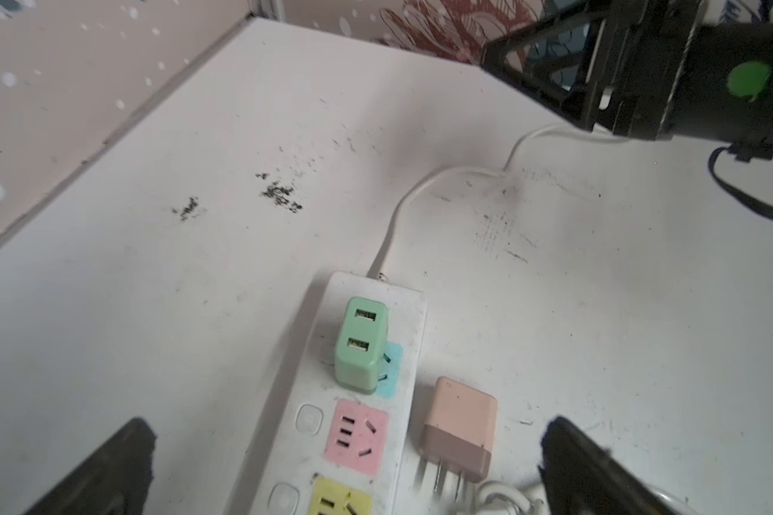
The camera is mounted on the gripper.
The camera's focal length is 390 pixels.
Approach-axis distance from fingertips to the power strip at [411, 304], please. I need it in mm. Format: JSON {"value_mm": 170}
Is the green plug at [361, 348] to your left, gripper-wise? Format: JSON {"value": false}
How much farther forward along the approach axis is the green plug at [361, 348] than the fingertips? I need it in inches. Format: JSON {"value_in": 4.3}
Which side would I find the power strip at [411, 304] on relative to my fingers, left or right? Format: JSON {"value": "right"}
